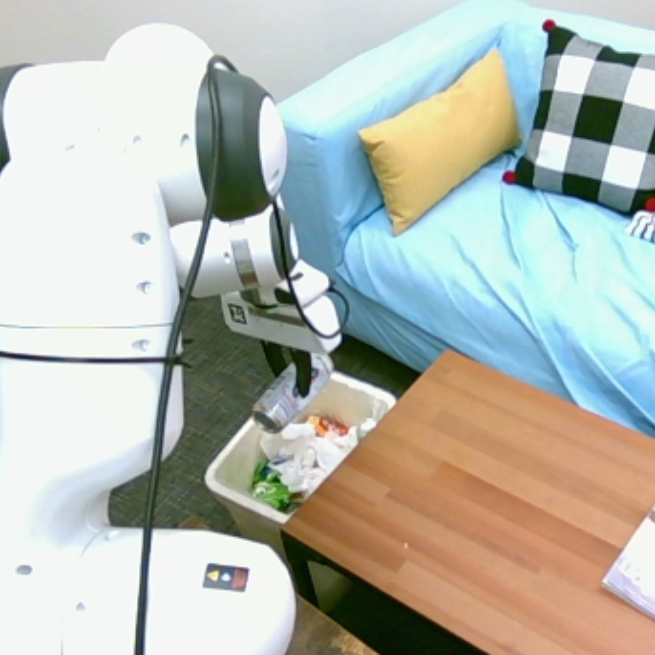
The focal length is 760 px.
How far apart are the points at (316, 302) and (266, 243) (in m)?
0.15
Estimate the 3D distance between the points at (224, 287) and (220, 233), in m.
0.06
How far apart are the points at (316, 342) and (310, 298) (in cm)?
6.6
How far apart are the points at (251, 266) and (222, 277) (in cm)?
3.7
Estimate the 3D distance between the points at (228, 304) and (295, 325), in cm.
12.9
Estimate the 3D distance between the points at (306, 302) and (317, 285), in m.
0.03
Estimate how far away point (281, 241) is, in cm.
91.2
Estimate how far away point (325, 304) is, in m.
1.04
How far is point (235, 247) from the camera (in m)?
0.90
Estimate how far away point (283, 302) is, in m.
1.02
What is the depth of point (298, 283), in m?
1.02
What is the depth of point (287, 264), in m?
0.93
